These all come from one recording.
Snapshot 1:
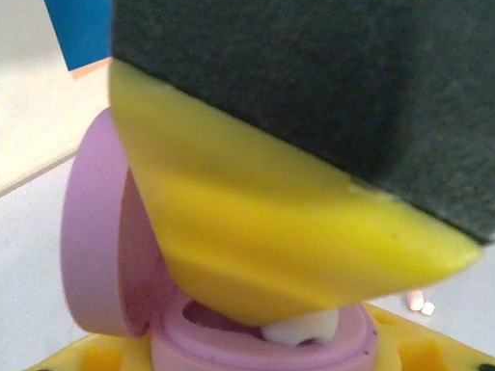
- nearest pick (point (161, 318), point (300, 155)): point (300, 155)
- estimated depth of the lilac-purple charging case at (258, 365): 5 cm
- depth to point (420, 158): 3 cm
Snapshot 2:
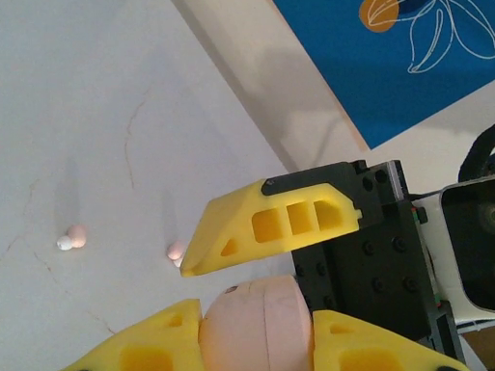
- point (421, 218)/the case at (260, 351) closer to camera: the case at (260, 351)
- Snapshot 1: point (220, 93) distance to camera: 3 cm
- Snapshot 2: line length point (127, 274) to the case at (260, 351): 32 cm
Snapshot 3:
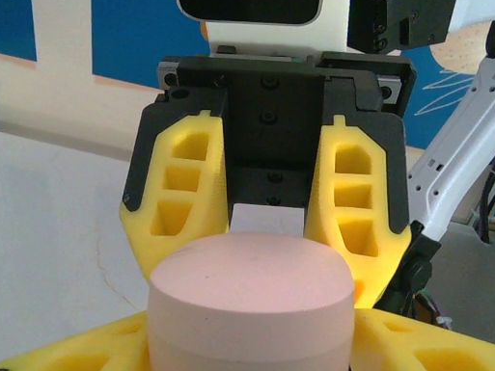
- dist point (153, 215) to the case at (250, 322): 5 cm
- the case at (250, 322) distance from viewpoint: 6 cm
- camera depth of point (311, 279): 7 cm
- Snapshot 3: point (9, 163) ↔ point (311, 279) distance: 71 cm
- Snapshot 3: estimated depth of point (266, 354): 6 cm
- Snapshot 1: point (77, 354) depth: 7 cm
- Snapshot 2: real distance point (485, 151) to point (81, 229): 31 cm
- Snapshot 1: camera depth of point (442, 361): 6 cm
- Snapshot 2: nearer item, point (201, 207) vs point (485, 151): point (485, 151)
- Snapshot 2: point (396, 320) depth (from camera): 15 cm
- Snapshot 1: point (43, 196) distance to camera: 55 cm
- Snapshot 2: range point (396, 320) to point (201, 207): 35 cm
